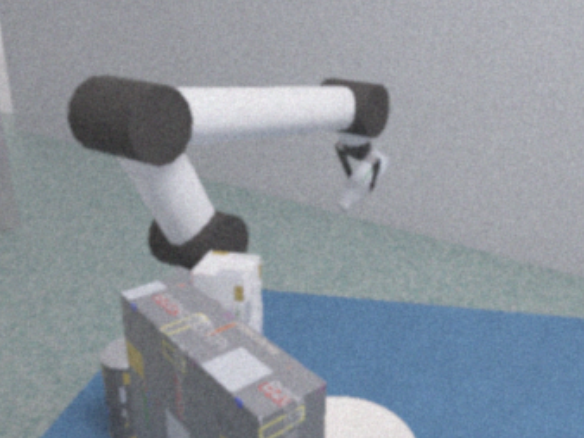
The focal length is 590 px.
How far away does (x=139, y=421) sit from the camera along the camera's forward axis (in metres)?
0.560

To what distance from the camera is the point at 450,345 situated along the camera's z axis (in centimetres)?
94.8

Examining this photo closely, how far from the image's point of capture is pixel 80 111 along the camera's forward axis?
2.542 ft

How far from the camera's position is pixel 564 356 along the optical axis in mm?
910

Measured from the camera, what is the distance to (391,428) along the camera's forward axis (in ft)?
2.480
